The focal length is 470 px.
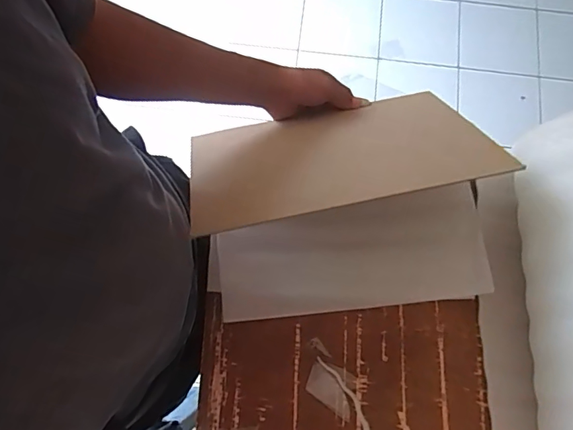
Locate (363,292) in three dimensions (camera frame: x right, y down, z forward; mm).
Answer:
(98, 98, 596)

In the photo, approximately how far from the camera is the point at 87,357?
0.31m

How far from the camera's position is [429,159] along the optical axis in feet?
1.64

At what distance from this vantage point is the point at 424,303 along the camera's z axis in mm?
609

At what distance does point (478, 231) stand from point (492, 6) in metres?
1.73

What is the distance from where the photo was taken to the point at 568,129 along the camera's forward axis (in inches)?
20.07

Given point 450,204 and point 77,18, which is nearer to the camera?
point 77,18

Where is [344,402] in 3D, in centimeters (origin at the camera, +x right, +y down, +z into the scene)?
(7.1, 23.2, 57.6)

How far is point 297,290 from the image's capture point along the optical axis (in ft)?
1.96

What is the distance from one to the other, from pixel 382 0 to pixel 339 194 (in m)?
1.72

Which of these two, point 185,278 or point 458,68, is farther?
point 458,68

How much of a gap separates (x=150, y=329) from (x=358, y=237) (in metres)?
0.31

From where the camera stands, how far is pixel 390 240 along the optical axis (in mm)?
607

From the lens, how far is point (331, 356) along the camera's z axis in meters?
0.59

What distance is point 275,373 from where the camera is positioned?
23.12 inches

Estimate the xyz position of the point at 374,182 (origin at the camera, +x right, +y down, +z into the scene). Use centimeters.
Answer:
(9.0, -3.3, 47.7)

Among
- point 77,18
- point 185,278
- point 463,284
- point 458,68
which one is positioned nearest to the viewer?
point 77,18

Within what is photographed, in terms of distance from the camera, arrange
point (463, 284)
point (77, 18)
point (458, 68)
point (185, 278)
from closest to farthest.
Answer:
point (77, 18), point (185, 278), point (463, 284), point (458, 68)

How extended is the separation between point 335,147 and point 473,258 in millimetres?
219

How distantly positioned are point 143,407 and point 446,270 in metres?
0.40

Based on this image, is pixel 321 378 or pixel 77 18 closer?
pixel 77 18

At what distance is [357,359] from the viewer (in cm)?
59.2

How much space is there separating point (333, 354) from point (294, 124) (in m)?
0.30
